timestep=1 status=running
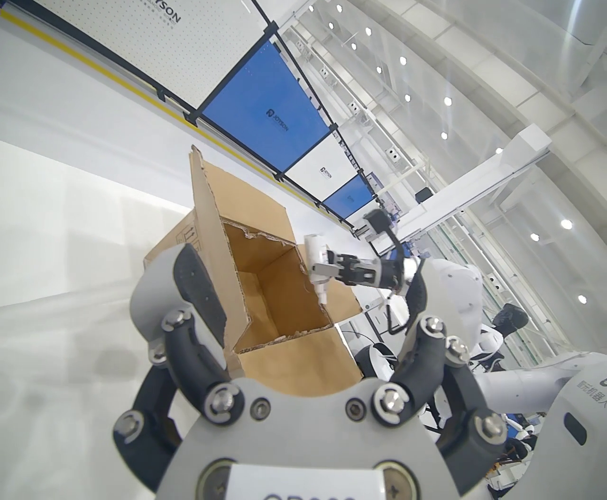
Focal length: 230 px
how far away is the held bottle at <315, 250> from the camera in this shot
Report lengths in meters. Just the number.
0.43
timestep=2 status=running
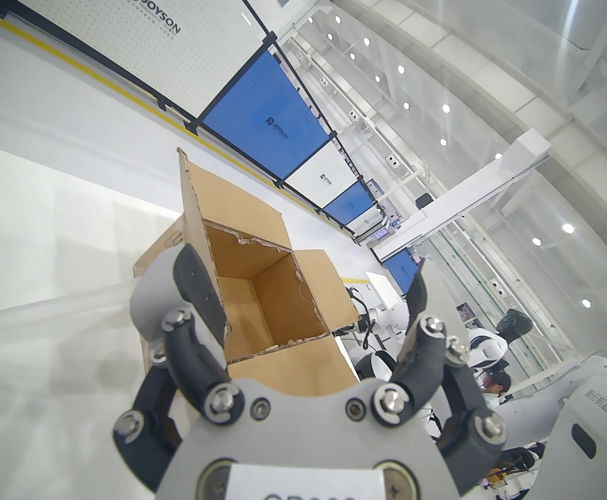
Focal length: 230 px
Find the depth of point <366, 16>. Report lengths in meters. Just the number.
5.42
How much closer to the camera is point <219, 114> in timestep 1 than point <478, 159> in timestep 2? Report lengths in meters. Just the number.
2.75
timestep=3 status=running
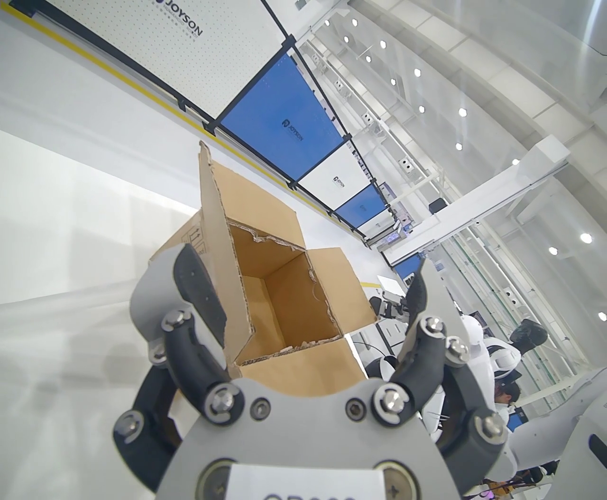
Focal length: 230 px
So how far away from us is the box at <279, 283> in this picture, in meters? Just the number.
0.63
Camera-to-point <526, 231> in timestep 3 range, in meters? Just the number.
5.28
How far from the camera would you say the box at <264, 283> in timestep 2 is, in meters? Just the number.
0.62
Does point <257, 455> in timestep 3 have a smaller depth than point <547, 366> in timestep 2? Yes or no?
yes
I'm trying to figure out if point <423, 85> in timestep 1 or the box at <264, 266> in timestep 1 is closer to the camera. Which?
box at <264, 266> in timestep 1
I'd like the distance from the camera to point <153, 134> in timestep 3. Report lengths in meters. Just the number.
1.60
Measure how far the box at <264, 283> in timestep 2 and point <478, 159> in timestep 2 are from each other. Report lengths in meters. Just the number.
6.34
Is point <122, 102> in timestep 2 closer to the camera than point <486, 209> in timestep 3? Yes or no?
yes
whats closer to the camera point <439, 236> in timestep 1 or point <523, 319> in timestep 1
point <523, 319> in timestep 1
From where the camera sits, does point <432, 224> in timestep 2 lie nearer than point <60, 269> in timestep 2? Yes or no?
no
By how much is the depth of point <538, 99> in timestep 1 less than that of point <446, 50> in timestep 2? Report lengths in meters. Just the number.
0.77
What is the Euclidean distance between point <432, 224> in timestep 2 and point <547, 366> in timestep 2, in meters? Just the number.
4.33
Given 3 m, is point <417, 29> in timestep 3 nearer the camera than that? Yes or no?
no
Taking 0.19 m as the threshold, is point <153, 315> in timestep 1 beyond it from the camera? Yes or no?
no
